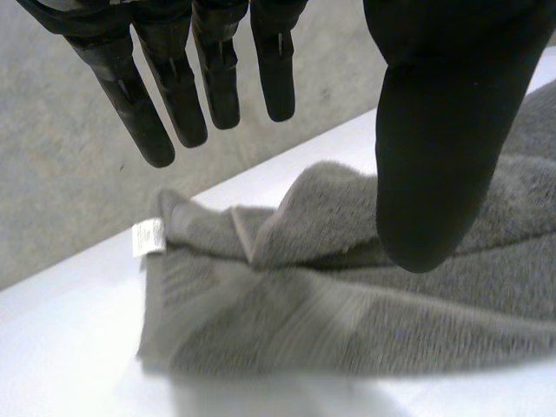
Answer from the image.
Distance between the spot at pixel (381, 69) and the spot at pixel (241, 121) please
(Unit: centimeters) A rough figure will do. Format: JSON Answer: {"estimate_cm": 35}
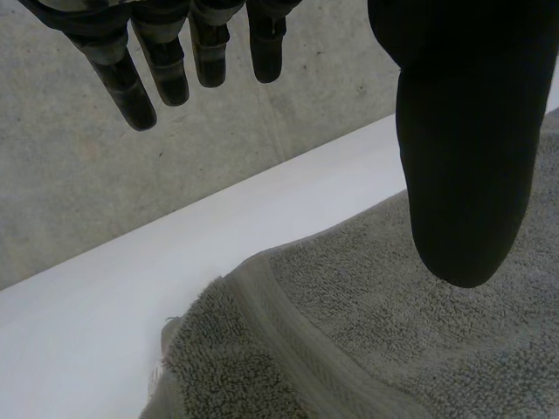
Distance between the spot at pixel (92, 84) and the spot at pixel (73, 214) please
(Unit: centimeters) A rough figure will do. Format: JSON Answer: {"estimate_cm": 20}
